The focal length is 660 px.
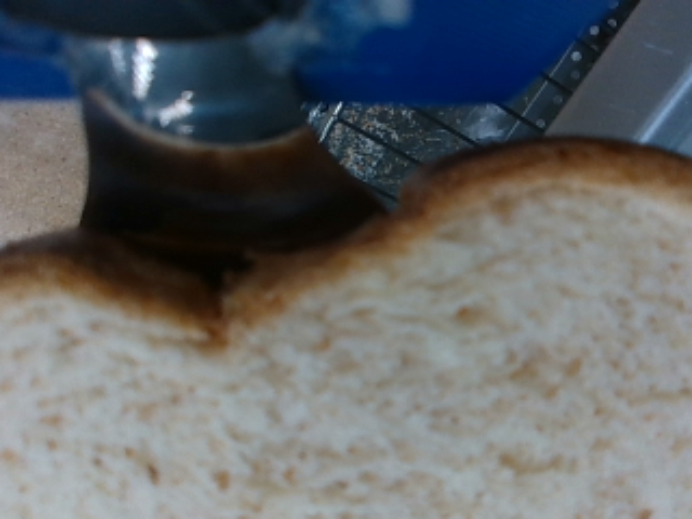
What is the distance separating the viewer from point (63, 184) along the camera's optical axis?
0.373m

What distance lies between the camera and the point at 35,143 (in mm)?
358

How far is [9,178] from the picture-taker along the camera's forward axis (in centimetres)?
36.4

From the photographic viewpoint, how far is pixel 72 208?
0.381m

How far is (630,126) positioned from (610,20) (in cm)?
2.8

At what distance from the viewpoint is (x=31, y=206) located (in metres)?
0.375

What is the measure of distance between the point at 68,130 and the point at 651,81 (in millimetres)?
304

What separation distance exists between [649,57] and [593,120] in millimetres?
18

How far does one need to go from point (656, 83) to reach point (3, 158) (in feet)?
1.082

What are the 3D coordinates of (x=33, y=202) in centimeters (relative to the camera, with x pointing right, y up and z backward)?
(-18.1, 3.1, -37.4)

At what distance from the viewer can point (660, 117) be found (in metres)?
0.152

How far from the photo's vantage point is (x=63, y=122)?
355mm

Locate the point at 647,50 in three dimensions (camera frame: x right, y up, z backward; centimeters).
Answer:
(6.8, 4.8, -15.6)

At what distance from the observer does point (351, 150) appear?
30.8 centimetres

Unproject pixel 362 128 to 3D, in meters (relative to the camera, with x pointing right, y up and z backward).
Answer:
(0.003, 0.059, -0.303)

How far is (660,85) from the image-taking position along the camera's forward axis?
152 mm
